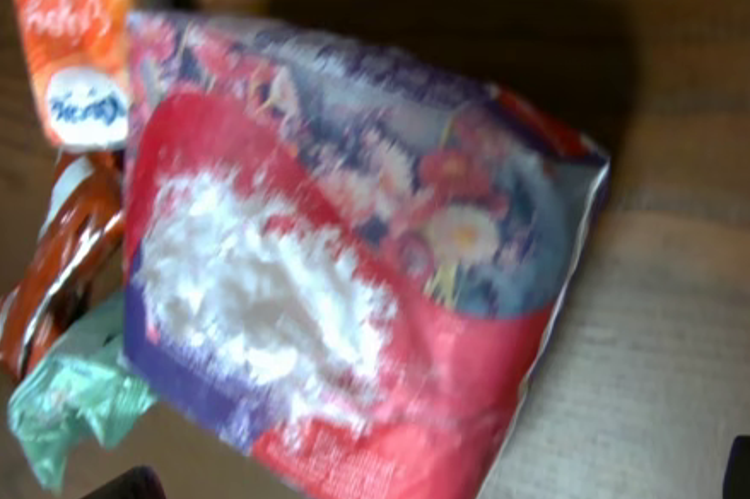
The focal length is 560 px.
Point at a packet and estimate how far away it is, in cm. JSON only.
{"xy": [363, 199], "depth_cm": 12.3}
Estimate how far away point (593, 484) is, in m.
0.179
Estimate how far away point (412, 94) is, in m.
0.118
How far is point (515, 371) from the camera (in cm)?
13.2
